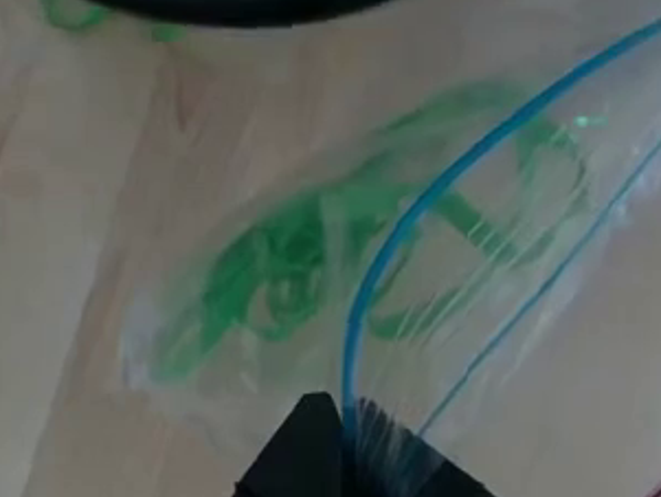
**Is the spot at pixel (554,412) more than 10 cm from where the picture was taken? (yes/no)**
yes

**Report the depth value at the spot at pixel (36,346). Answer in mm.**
235 mm

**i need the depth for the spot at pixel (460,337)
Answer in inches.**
10.5 in

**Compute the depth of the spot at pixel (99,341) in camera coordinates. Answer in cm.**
24.0 cm

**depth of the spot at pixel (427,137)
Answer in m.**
0.275 m

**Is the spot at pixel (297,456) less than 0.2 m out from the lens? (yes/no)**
yes

